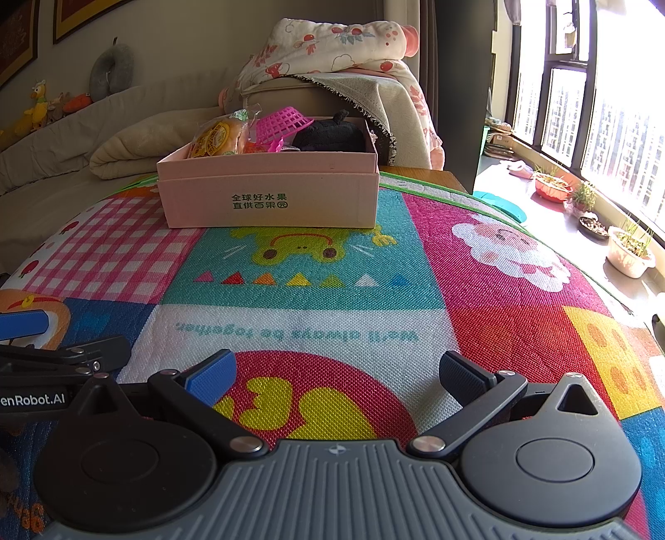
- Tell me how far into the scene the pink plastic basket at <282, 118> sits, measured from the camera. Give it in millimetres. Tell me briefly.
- In camera coordinates, the pink plastic basket at <282, 118> has a depth of 312 millimetres.
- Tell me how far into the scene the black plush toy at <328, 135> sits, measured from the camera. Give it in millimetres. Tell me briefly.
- In camera coordinates, the black plush toy at <328, 135> has a depth of 331 millimetres.
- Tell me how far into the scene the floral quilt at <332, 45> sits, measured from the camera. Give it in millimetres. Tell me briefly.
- In camera coordinates, the floral quilt at <332, 45> has a depth of 411 millimetres.
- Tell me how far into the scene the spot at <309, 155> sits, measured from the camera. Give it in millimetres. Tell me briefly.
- In camera coordinates, the spot at <309, 155> has a depth of 228 millimetres.
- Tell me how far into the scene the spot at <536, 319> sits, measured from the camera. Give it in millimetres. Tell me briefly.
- In camera coordinates, the spot at <536, 319> has a depth of 175 millimetres.
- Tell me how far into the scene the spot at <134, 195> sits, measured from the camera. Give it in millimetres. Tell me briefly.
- In camera coordinates, the spot at <134, 195> has a depth of 349 millimetres.
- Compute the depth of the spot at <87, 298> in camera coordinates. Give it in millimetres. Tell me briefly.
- The distance from the camera to the spot at <87, 298> is 189 millimetres.
